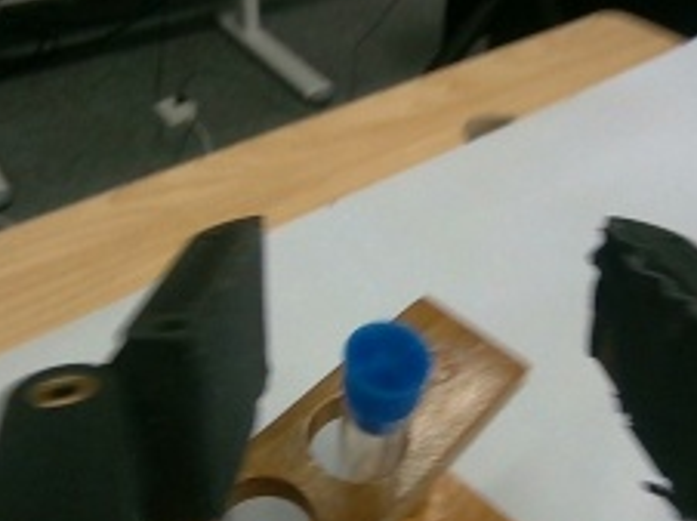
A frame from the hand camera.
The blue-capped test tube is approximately 1.3cm in width.
